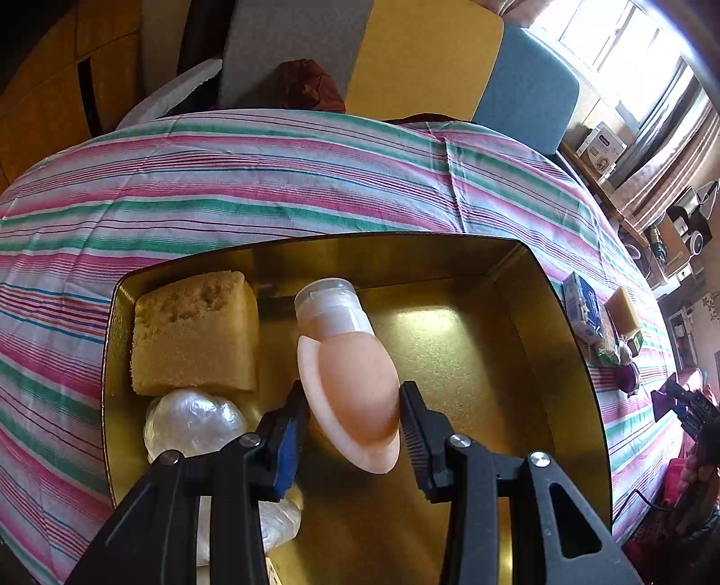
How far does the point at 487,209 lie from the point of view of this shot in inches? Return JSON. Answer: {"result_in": 11.0}
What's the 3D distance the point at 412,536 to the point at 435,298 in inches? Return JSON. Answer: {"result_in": 6.6}
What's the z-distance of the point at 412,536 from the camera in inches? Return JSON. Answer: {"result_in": 4.9}
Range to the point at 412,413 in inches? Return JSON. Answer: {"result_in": 3.8}
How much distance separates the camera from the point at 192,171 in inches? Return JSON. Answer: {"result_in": 8.2}
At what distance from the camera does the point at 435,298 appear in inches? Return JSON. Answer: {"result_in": 7.9}
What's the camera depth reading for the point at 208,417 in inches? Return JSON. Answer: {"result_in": 3.8}
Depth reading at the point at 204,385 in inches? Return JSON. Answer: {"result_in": 4.1}
